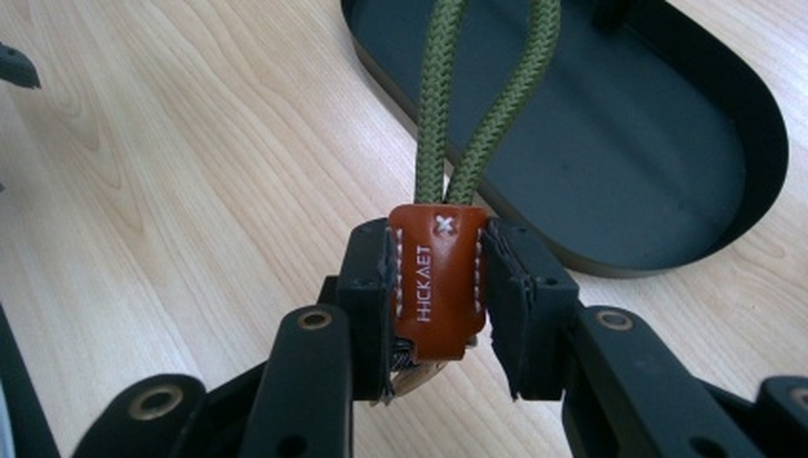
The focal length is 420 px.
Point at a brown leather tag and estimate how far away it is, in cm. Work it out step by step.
Position in the image: (435, 302)
Endpoints: (438, 205), (438, 359)
Size in pixels = 359 - 205 = 154 px
Physical size ≈ 3.6 cm
Depth = focal length × physical size / size in pixels = 420 × 3.6 / 154 = 9.8 cm
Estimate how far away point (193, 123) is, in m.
0.292
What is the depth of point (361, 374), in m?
0.078
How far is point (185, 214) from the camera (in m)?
0.271
